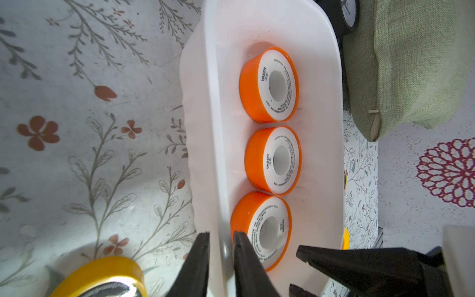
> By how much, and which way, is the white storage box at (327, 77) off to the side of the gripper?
right by 10.4 cm
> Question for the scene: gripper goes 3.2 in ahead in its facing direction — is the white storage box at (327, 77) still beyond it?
yes
